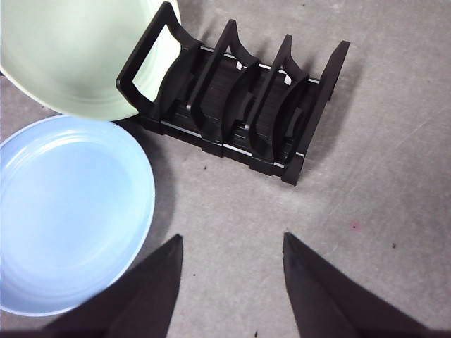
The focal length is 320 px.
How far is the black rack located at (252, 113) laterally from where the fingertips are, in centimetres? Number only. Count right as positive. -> 1.7
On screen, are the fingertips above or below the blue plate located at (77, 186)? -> below
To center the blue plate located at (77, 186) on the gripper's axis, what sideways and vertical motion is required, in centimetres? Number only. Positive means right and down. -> (-16.3, 6.9)
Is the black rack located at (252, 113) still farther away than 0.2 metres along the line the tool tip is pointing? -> no
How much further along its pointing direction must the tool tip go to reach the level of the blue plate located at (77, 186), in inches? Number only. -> 8.1
